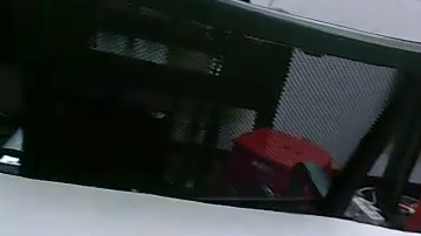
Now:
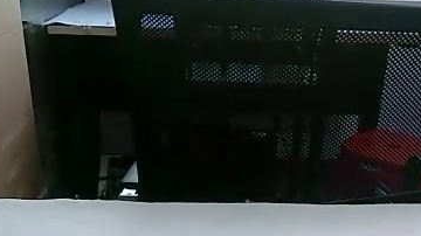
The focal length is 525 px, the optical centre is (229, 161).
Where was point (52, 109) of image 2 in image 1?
out of view
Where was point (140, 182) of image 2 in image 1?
[25, 151]
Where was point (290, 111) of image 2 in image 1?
[190, 103]
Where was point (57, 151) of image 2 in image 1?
out of view
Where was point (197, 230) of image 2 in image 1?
[77, 213]
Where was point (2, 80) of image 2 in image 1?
out of view
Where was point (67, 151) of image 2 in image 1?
out of view
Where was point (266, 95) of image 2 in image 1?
[168, 82]
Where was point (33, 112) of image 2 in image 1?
out of view
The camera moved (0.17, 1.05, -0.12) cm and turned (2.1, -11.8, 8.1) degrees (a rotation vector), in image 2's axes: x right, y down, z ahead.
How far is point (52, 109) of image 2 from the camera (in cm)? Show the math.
Match in image 1: out of view, so can't triangulate
Estimated depth ≈ 151.4 cm
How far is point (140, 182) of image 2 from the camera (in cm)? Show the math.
Match in image 1: (25, 151)
Lens distortion: small
Corrected for the turn = (25, 151) rotated by (-2.1, 11.8, -8.1) degrees = (143, 190)
Disparity in y = 190 - 182 = 8 px, too small to triangulate
Estimated depth ≈ 70.3 cm
